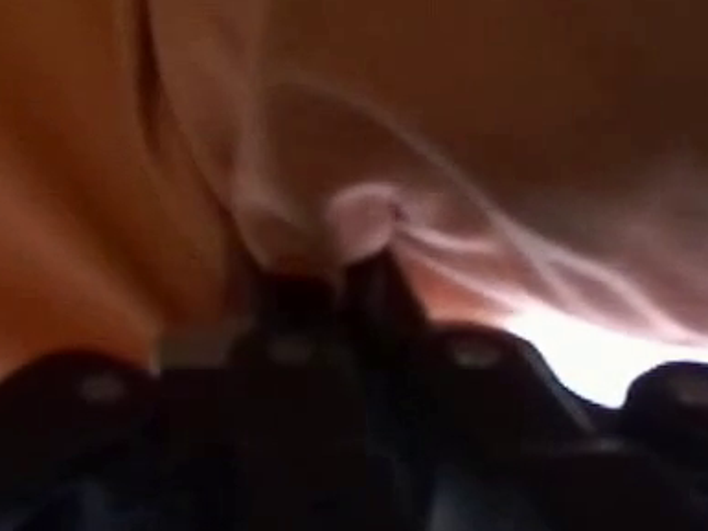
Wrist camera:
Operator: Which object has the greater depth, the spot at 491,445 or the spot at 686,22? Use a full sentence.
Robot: Ranking the spot at 491,445 and the spot at 686,22 by depth, the farther comes out as the spot at 686,22.
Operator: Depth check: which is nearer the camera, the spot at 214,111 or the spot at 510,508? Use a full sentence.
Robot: Of the spot at 214,111 and the spot at 510,508, nearest the camera position is the spot at 510,508.
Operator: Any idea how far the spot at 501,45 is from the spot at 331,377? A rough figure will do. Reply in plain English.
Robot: Straight-line distance, the spot at 501,45 to the spot at 331,377: 45 millimetres.
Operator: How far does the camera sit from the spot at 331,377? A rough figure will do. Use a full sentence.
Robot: The distance between the lens and the spot at 331,377 is 127 millimetres.
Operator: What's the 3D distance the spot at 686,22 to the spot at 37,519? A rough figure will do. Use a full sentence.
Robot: The vector from the spot at 686,22 to the spot at 37,519 has a length of 87 millimetres.
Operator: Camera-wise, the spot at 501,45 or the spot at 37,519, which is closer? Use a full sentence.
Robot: In the depth comparison of the spot at 501,45 and the spot at 37,519, the closer one is the spot at 37,519.
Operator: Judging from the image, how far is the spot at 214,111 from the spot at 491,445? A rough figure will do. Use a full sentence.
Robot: The direct distance between the spot at 214,111 and the spot at 491,445 works out to 59 millimetres.
